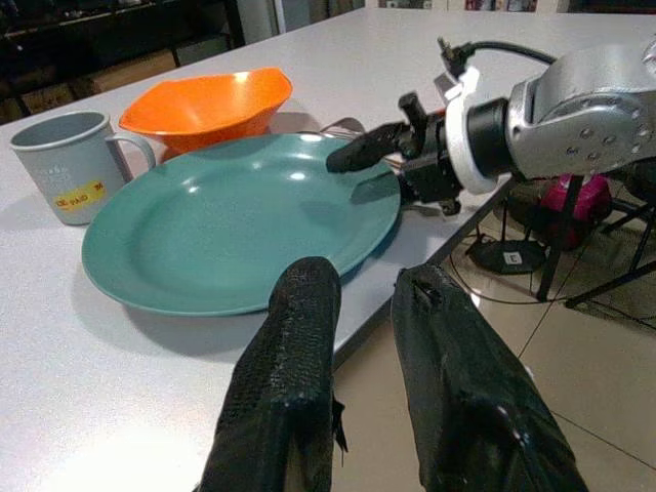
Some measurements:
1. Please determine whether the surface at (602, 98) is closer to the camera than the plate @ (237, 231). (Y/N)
Y
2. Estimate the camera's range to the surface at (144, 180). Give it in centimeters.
Roughly 35.3 cm from the viewpoint.
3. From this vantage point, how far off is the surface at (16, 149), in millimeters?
Roughly 320 mm.
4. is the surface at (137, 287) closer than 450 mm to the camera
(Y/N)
Y
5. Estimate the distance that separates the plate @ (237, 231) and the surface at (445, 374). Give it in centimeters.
Approximately 27.8 cm.
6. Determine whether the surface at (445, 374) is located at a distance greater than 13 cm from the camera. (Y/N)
N
